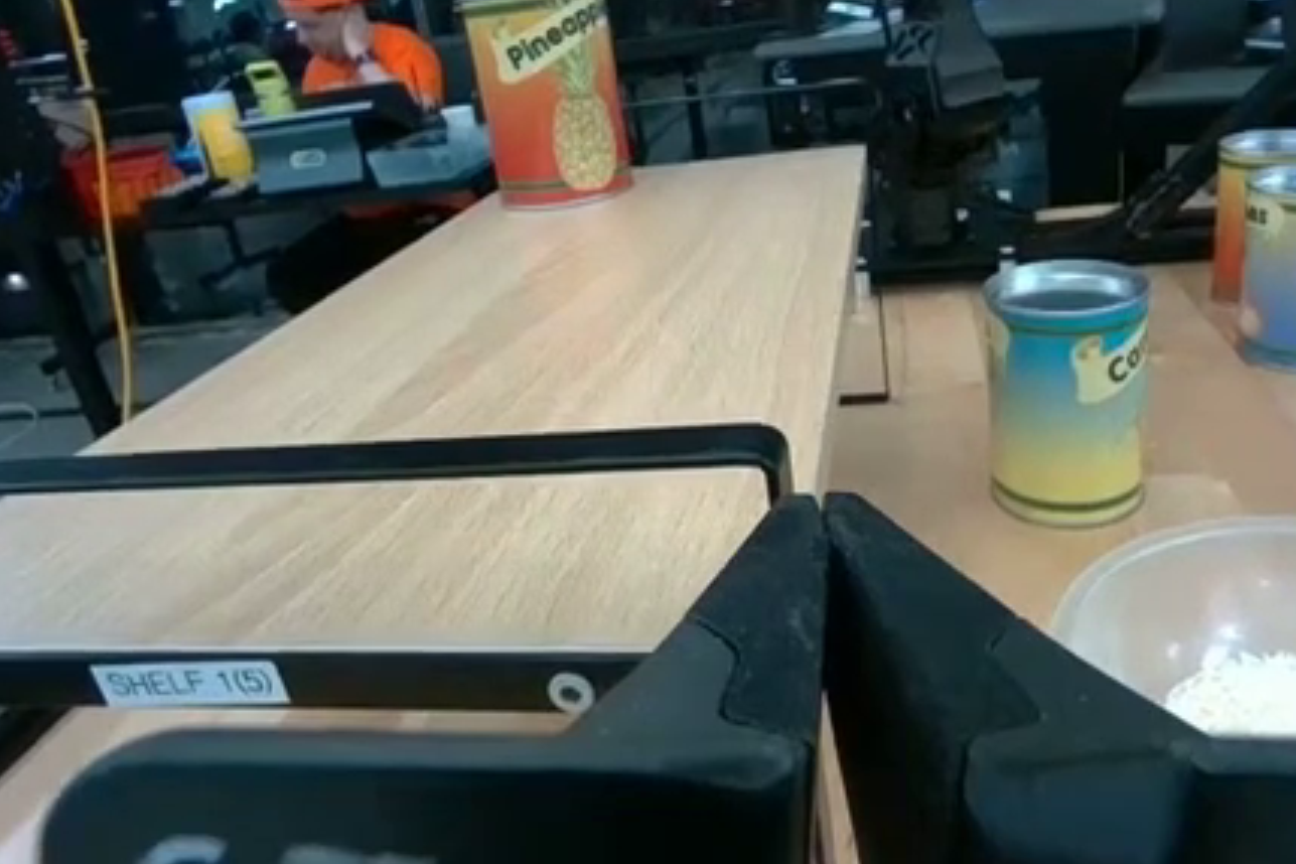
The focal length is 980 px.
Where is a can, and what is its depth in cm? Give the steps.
Pixel: (1064, 303)
Edges: (1066, 261), (1066, 524)
Size in pixels = 524 - 261 = 263 px
Real size: about 11.4 cm
Depth = focal length * real size / size in pixels = 980 * 11.4 / 263 = 42.5 cm
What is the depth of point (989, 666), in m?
0.067
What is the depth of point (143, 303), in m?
3.521
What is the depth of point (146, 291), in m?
3.514
